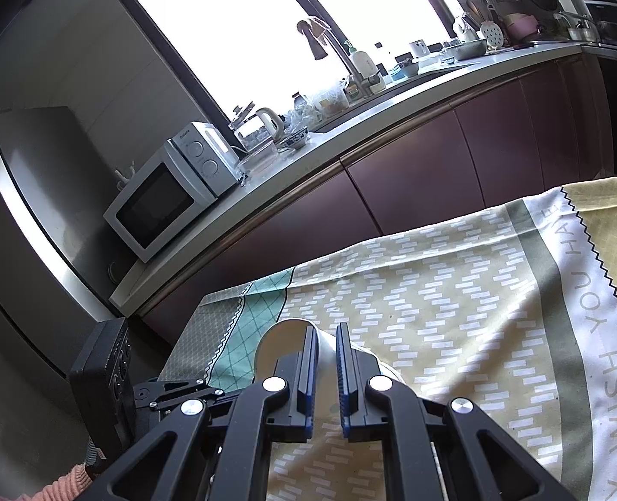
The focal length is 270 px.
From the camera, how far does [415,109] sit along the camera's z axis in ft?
1.711

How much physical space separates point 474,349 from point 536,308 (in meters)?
0.056

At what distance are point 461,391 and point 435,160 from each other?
59.8 cm

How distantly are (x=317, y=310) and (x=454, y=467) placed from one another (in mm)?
236

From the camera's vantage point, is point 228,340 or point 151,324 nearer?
point 228,340

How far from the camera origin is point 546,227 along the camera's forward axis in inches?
6.49

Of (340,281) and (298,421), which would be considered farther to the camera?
(340,281)

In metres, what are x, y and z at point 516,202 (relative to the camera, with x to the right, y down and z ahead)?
(0.209, -0.054, 0.205)

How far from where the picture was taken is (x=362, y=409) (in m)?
0.065

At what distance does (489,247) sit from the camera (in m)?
0.198

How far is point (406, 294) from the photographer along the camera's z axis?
0.222 m

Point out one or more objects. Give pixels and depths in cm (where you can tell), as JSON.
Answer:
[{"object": "microwave", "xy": [167, 190], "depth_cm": 71.0}, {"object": "kitchen counter", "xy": [365, 113]}, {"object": "white paper cup", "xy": [279, 341], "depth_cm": 13.7}]

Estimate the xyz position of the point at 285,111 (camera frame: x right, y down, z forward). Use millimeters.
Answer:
(-105, -591, 1012)

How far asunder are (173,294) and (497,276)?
71.2 cm

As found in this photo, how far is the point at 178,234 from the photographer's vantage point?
0.808m

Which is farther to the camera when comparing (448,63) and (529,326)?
(448,63)

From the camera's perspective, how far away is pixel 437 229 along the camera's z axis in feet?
0.813

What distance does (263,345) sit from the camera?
14.1 cm
